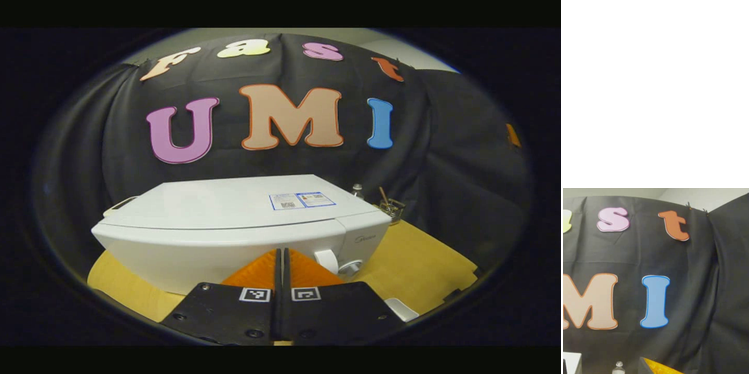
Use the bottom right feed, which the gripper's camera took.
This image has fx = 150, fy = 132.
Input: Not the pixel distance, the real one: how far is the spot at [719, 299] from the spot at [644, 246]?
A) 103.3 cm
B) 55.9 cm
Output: B
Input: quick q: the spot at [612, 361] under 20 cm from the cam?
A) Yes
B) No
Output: B
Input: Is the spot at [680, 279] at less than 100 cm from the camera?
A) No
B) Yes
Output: B
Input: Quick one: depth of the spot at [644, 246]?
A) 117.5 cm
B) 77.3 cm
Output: B
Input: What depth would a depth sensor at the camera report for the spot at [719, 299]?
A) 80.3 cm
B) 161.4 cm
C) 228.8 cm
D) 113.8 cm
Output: A
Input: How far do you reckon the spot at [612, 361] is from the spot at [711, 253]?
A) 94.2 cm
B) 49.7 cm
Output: A
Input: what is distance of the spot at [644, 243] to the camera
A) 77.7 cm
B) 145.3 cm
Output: A
